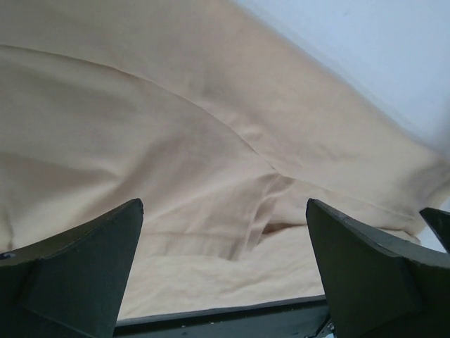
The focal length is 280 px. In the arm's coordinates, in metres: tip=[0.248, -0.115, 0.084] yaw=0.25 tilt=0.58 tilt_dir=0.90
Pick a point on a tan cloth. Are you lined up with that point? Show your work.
Tan cloth: pixel (172, 103)
Where the gripper would land: (181, 154)
Offset right in the picture ≈ -0.003 m
Offset up in the picture ≈ 0.038 m
Picture right, in the arm's axes = (cos(yaw), sin(yaw)) = (cos(0.25), sin(0.25)) = (0.969, 0.247)
Picture up, in the arm's axes = (-sin(yaw), cos(yaw)) = (-0.247, 0.969)
Move = offset right * picture right + offset up * picture up = -0.003 * (0.969, 0.247) + 0.038 * (-0.247, 0.969) = (-0.012, 0.036) m
Target = tip + move = (0.248, -0.115) + (-0.012, 0.036) = (0.236, -0.079) m
Distance to move = sqrt((-0.012)^2 + 0.036^2) = 0.038 m
Lined up (within 0.02 m)? 0.038 >= 0.02, so no
